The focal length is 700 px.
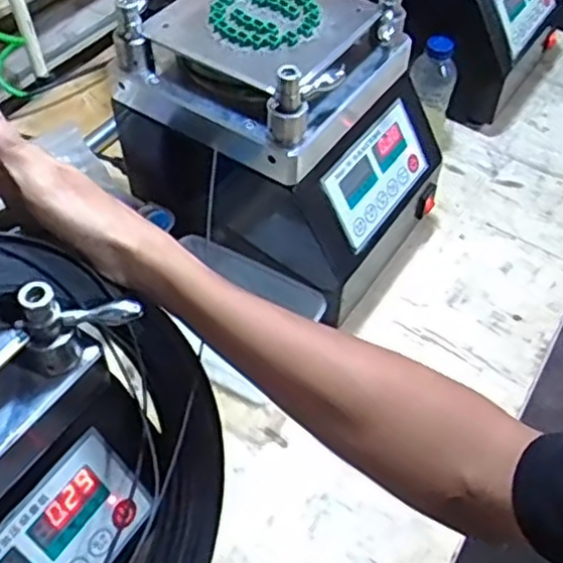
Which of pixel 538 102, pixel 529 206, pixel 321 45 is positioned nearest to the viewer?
pixel 321 45

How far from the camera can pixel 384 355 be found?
0.447m

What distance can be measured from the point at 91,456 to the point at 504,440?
0.894ft

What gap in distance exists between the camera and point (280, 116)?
22.31 inches

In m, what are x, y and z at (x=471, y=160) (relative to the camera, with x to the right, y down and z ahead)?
(0.256, -0.162, 0.920)

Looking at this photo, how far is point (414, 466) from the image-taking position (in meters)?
0.425

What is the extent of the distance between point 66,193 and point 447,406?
0.859 ft

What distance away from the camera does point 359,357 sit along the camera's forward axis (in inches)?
17.17

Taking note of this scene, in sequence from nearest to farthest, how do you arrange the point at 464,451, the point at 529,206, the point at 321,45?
the point at 464,451
the point at 321,45
the point at 529,206

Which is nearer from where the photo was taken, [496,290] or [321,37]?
[321,37]

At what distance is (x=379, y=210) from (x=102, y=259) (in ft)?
1.110

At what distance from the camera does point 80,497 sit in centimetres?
49.3

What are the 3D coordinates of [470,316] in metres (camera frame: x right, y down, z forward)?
(0.209, 0.038, 0.774)

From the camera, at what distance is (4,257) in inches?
16.56

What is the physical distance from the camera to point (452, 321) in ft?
2.521

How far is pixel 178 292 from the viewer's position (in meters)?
0.436

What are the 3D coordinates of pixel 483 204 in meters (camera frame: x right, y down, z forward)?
(0.257, -0.097, 0.874)

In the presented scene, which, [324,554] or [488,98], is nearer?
[324,554]

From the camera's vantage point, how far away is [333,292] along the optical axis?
693 mm

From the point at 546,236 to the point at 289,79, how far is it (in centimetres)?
44.9

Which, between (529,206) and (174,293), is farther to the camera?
(529,206)

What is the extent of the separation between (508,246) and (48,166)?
585 mm

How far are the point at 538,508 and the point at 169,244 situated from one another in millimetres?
256
